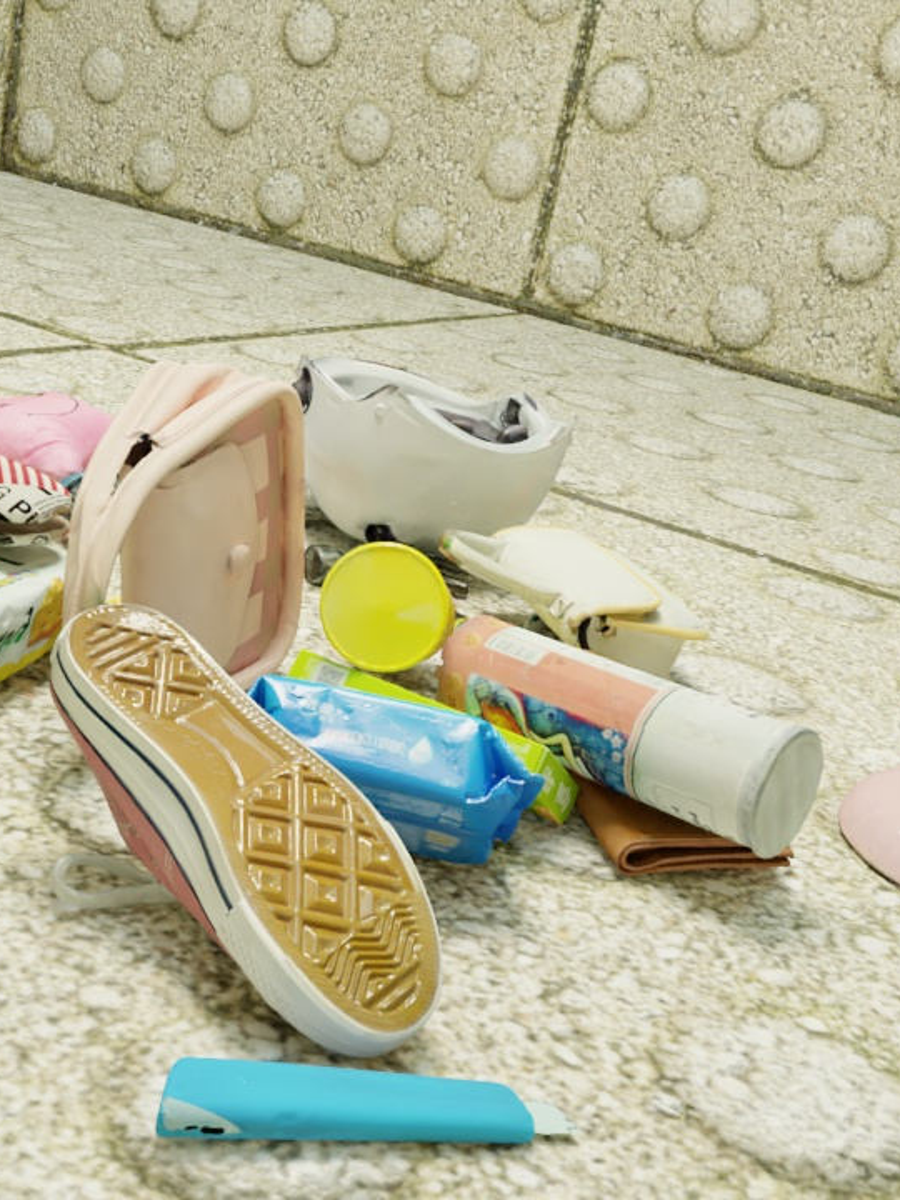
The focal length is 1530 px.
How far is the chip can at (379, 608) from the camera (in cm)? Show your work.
Opposite edges: (318, 609), (455, 610)
Physical size across the view ≈ 8.4 cm
Apparent size = √((455 − 318)² + (610 − 609)²) = 137 px
Distance from the camera = focal length × physical size / apparent size = 1530 × 8.4 / 137 = 93.8 cm
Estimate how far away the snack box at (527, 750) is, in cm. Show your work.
Opposite edges: (304, 650), (576, 802)
Physical size across the view ≈ 17.3 cm
Apparent size = √((576 − 304)² + (802 − 650)²) = 312 px
Distance from the camera = focal length × physical size / apparent size = 1530 × 17.3 / 312 = 84.8 cm
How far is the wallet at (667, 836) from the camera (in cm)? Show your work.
Opposite edges: (578, 791), (788, 863)
Physical size across the view ≈ 12.7 cm
Apparent size = √((788 − 578)² + (863 − 791)²) = 222 px
Distance from the camera = focal length × physical size / apparent size = 1530 × 12.7 / 222 = 87.5 cm
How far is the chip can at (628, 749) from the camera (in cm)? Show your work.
Opposite edges: (447, 642), (812, 806)
Physical size across the view ≈ 22.1 cm
Apparent size = √((812 − 447)² + (806 − 642)²) = 400 px
Distance from the camera = focal length × physical size / apparent size = 1530 × 22.1 / 400 = 84.5 cm
